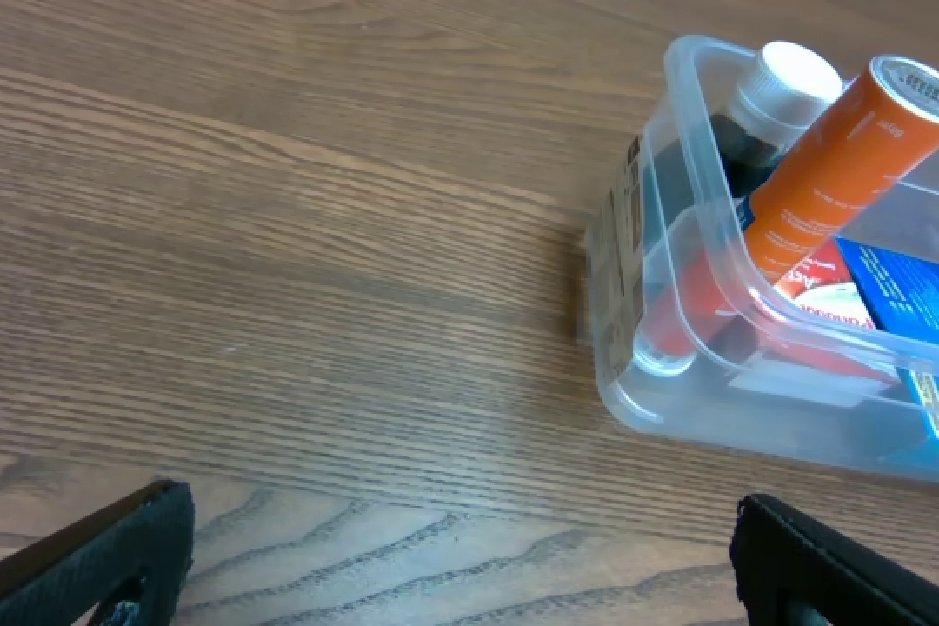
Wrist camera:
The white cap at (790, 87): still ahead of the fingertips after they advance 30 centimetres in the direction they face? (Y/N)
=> N
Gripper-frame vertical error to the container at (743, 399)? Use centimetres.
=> 3.8 down
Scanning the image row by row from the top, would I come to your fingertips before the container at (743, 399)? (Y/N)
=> N
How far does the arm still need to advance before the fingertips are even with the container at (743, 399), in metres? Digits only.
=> 0.089
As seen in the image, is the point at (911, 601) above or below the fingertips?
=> below
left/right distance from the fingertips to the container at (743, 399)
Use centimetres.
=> 9.7 to the right
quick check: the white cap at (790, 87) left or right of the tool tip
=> right
